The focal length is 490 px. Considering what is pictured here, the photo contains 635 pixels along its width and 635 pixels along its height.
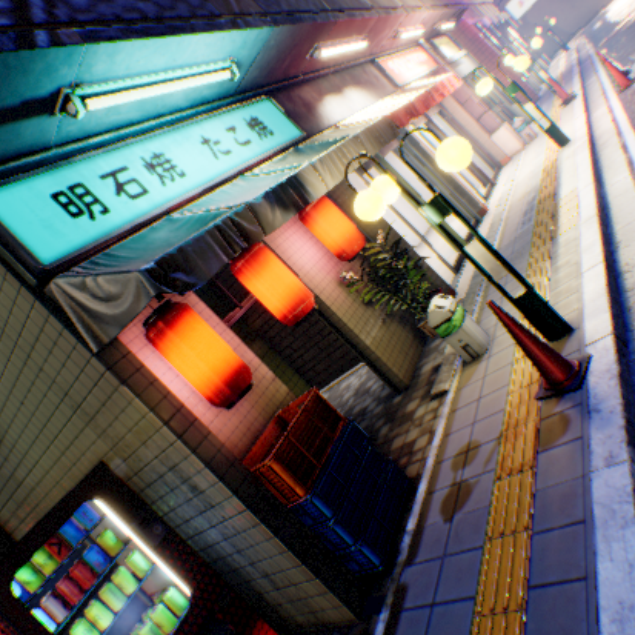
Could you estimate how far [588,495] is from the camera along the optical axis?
2.95 m

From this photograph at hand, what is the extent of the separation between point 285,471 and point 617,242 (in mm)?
4457

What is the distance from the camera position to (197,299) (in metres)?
5.00

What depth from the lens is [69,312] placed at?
130 inches

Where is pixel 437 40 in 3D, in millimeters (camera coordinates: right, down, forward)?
(3625, -8553, 15113)

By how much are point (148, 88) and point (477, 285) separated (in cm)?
530

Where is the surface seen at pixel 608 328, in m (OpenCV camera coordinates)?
(2.28, 0.07, 4.10)

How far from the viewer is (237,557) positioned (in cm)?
391

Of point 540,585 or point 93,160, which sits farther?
point 93,160

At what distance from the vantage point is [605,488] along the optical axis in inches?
115

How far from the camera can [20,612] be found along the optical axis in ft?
10.0

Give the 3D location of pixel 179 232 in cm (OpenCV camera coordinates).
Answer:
(-116, -70, 396)

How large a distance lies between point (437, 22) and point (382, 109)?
7699mm

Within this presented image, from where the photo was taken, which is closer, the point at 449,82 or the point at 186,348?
the point at 186,348

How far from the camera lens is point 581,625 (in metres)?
2.41

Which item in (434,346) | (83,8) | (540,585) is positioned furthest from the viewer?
(434,346)

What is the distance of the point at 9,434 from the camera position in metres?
4.59

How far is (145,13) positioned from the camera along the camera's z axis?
3829 mm

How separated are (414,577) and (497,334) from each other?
9.65 ft

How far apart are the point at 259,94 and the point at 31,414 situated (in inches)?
191

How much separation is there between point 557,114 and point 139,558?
15122 mm

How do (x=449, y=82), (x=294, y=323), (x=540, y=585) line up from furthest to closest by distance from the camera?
(x=449, y=82) → (x=294, y=323) → (x=540, y=585)

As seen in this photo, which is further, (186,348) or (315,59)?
(315,59)
